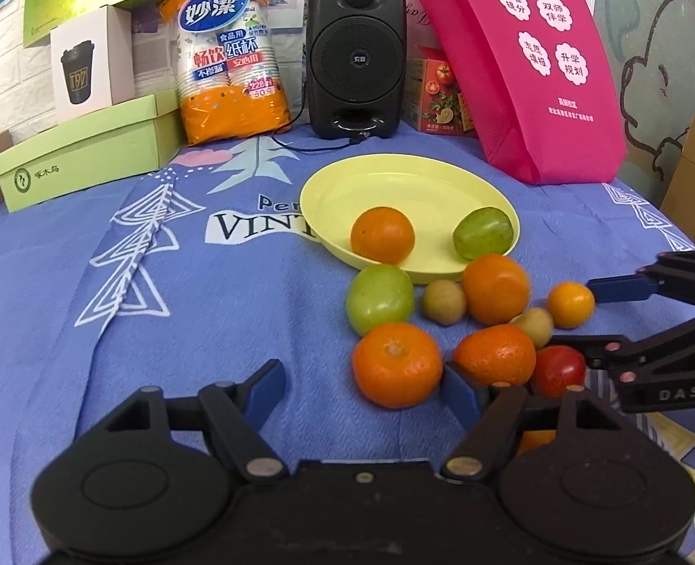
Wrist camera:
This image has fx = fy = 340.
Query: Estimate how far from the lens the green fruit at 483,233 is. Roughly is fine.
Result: 0.22 m
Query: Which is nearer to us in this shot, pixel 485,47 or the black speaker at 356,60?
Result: pixel 485,47
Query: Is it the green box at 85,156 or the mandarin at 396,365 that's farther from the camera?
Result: the green box
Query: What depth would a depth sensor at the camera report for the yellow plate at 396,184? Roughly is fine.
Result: 0.33 m
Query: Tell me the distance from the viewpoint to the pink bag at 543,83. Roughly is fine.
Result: 0.34 m
